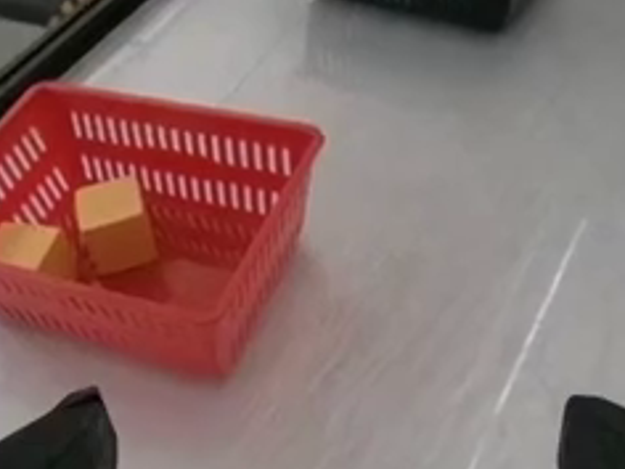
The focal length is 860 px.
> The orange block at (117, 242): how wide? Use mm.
31 mm
